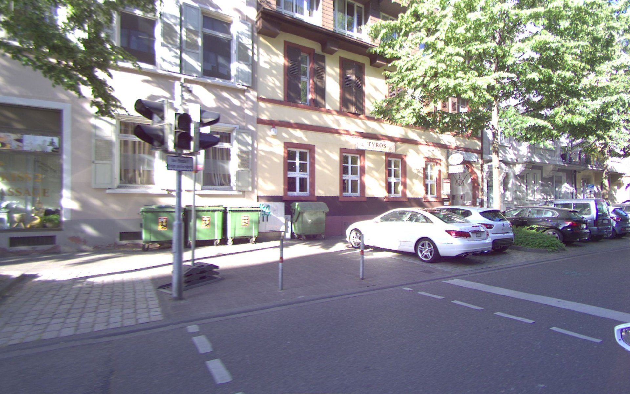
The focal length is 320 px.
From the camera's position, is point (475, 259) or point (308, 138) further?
point (308, 138)

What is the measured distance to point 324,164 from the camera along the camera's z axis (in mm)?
14144

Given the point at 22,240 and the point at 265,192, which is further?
the point at 265,192

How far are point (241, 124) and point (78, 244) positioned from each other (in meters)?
6.38

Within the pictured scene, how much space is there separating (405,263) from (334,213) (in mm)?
6362

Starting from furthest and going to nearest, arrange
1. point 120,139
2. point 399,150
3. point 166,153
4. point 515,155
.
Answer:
point 515,155 > point 399,150 > point 120,139 > point 166,153

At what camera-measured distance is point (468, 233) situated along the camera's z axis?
8.16 meters

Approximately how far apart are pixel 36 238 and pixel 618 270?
15281 mm

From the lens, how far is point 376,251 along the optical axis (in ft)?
33.7

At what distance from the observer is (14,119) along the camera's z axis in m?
8.96

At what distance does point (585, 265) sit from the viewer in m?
8.22

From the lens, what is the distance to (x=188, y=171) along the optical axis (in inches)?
206

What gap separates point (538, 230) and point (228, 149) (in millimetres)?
11796

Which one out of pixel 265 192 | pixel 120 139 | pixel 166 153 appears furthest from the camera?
pixel 265 192

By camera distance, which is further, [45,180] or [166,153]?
[45,180]

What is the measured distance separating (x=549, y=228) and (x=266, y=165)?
11.2 metres

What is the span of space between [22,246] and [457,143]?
19923mm

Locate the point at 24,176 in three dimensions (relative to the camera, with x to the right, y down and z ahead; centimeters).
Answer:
(-823, -62, 906)

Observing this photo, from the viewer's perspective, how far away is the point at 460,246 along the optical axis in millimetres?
7991

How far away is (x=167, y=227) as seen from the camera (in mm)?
10069

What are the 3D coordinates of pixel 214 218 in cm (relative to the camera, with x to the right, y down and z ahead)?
(-346, 62, 1088)

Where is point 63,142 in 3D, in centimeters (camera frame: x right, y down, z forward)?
(-742, -160, 943)

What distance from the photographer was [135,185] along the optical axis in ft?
34.6
